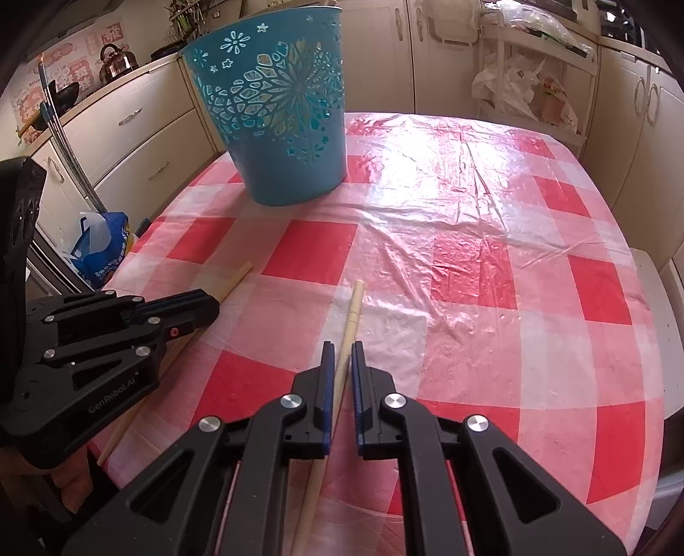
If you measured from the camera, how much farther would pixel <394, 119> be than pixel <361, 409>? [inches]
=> about 9.1 in
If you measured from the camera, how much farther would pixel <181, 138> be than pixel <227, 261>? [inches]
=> about 32.3 in
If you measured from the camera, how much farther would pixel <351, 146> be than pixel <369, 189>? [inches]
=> about 2.2 in
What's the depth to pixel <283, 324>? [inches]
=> about 5.8 in
